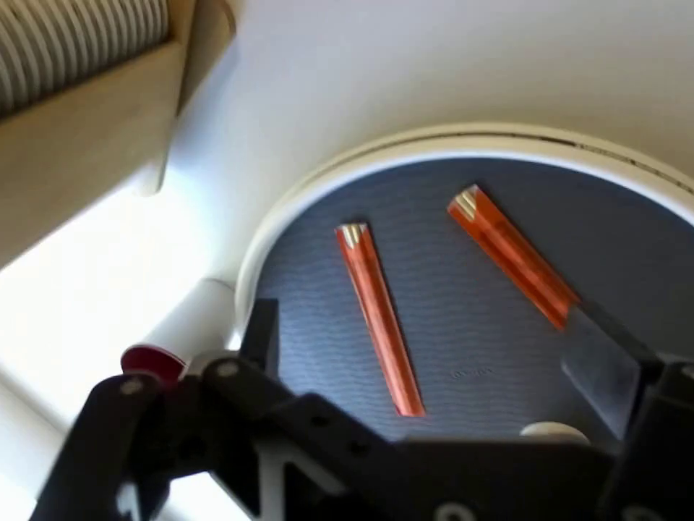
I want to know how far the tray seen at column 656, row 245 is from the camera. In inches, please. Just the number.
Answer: 14.1
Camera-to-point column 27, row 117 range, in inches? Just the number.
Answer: 9.4
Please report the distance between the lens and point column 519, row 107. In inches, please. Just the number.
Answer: 13.4
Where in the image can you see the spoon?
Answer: Not in this picture
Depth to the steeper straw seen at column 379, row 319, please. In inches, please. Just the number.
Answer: 18.6
